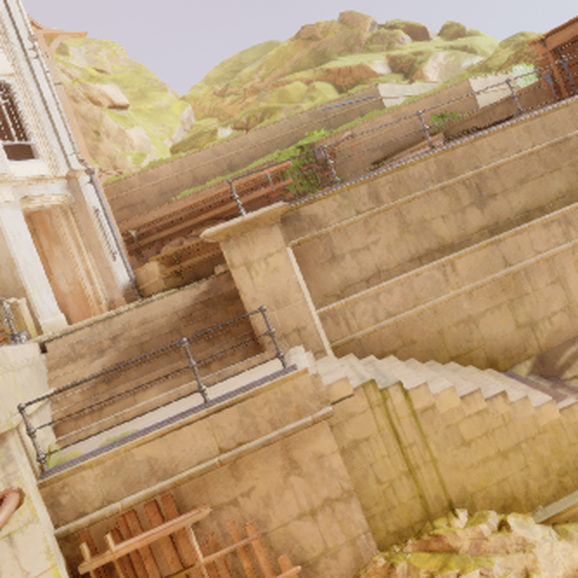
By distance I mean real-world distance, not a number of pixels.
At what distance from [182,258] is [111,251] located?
8.59 ft

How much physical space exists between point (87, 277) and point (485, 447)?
1363cm

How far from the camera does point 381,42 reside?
2945 centimetres

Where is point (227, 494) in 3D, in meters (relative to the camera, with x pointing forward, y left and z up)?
(8.16, 0.77, -2.76)

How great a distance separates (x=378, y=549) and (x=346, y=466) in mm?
1260

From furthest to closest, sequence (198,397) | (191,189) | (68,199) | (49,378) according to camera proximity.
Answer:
(191,189), (68,199), (49,378), (198,397)

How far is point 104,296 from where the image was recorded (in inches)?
714

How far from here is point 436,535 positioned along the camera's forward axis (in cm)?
807

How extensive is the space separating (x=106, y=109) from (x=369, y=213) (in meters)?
17.5

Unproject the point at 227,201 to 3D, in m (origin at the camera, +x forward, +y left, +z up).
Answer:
(19.26, 2.01, 3.08)

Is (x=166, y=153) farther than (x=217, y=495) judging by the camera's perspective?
Yes

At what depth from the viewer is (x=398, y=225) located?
1094cm

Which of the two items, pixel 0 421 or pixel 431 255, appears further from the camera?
pixel 431 255

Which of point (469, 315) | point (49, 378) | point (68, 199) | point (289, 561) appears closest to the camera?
point (289, 561)

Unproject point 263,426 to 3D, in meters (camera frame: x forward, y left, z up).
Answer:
(8.13, 0.29, -1.87)

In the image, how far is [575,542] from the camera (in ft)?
25.8

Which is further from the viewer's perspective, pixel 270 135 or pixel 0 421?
pixel 270 135

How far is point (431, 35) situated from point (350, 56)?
17.4ft

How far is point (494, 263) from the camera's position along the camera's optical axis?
1078 cm

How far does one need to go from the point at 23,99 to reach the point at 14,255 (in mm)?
5319

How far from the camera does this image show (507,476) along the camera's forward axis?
825cm

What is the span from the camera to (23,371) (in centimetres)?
993

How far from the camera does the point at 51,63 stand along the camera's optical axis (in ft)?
61.8
